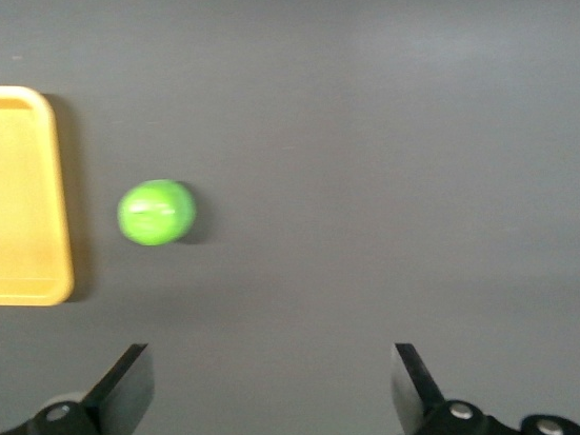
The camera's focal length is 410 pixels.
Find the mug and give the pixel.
not in the image

Give a pixel on the apple, and its distance along the optical axis in mm.
[157, 213], 429 millimetres

